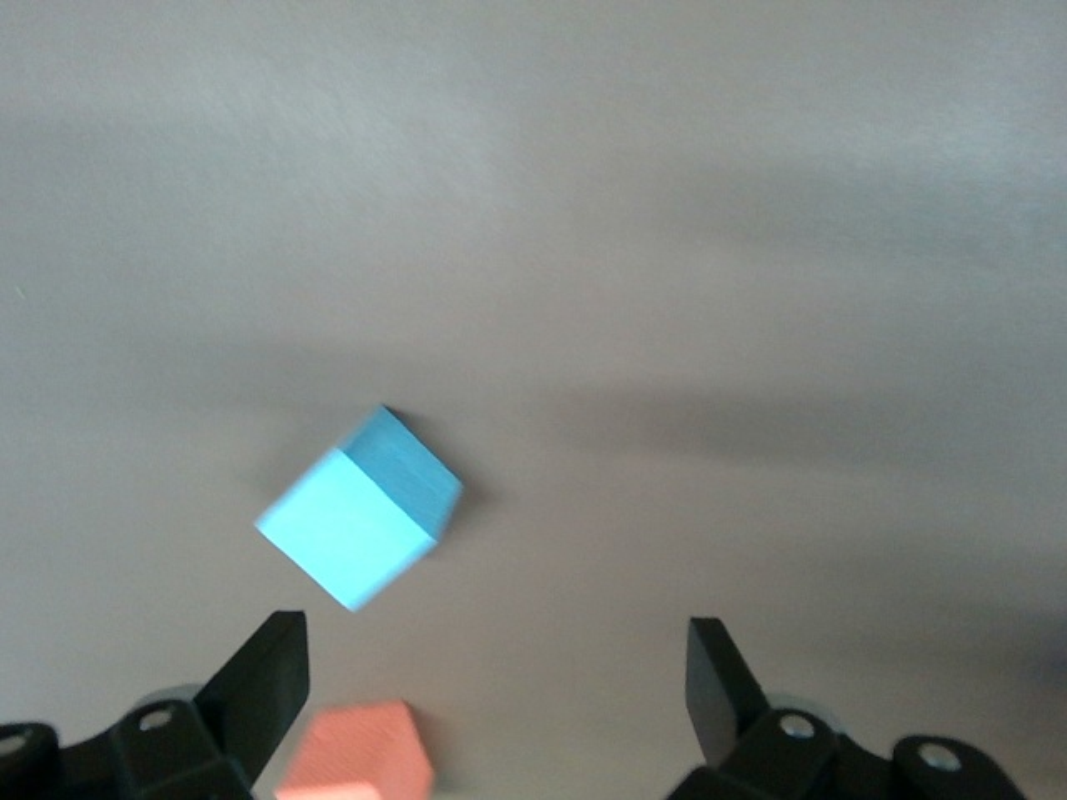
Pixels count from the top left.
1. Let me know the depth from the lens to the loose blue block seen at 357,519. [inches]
11.4 in
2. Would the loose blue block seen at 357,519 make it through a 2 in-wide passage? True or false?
False
